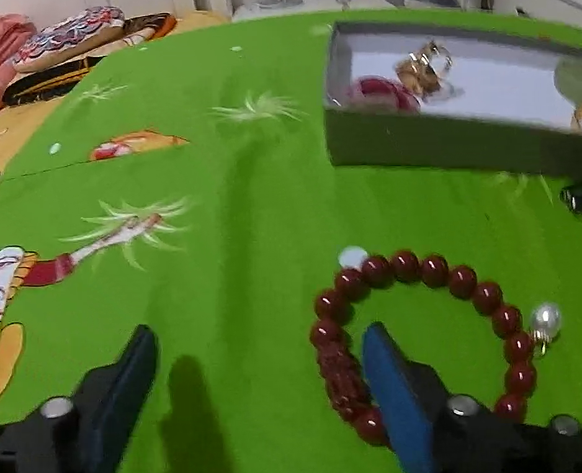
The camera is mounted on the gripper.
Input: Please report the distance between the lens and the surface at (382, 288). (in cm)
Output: 14
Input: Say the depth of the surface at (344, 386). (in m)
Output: 0.11
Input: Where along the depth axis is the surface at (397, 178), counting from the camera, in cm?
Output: 19
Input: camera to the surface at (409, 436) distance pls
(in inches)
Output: 3
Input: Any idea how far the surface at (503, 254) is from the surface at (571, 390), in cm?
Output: 7
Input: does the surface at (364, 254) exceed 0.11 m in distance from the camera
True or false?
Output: True.
